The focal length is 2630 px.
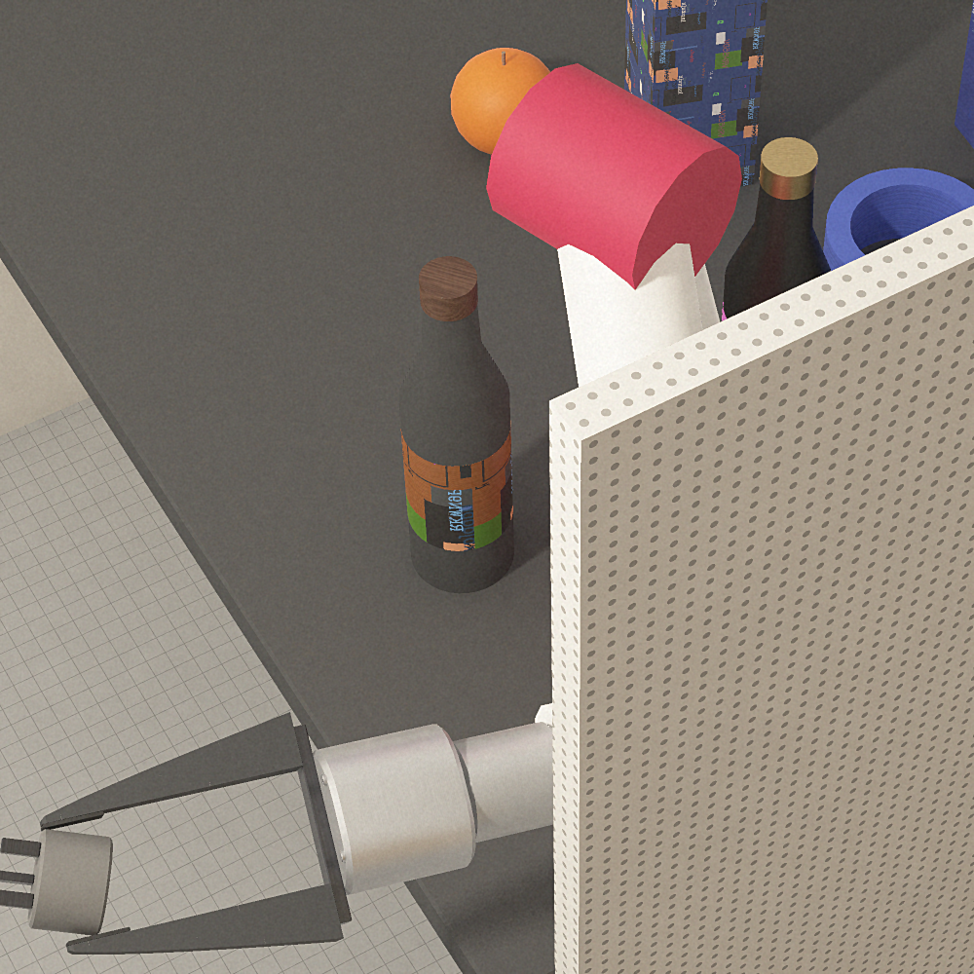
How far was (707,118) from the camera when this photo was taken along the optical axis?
1.65 m

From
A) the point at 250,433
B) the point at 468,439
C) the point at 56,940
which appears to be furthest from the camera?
the point at 56,940

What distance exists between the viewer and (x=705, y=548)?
0.94 meters

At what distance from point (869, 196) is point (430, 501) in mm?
377

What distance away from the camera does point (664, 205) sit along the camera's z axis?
3.763ft

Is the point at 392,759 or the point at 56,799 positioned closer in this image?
the point at 392,759

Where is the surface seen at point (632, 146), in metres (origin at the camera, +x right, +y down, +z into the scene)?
(0.064, -0.150, 1.154)

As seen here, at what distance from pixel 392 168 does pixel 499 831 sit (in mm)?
664

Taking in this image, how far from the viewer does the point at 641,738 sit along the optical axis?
40.04 inches

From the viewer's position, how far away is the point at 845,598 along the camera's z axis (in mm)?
1025

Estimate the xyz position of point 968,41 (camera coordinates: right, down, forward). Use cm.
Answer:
(30.7, -28.4, 167.7)

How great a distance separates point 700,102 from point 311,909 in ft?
2.25

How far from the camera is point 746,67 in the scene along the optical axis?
162.4cm

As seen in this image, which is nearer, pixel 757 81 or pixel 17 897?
pixel 17 897

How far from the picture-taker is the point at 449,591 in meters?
1.50

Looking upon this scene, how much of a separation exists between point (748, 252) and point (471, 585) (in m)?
0.25

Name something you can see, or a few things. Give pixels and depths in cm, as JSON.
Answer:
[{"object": "plug", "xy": [61, 880], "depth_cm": 110.8}]

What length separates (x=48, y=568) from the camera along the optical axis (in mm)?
2474
